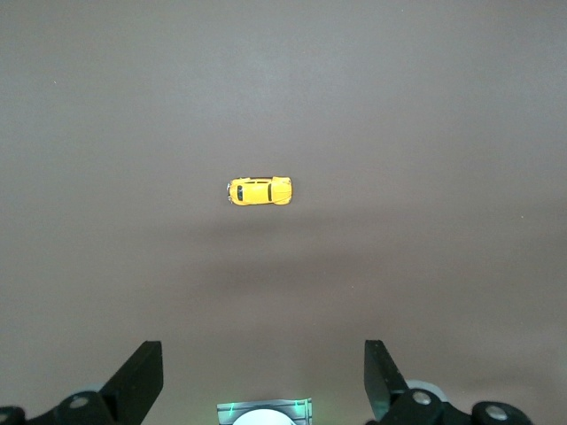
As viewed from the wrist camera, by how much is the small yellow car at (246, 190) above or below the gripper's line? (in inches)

Should be 2.7 in up.

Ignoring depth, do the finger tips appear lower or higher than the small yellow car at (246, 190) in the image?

The finger tips are lower in the image.

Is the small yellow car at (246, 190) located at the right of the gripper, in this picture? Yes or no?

no

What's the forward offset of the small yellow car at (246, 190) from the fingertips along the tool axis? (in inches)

About 16.3 in.

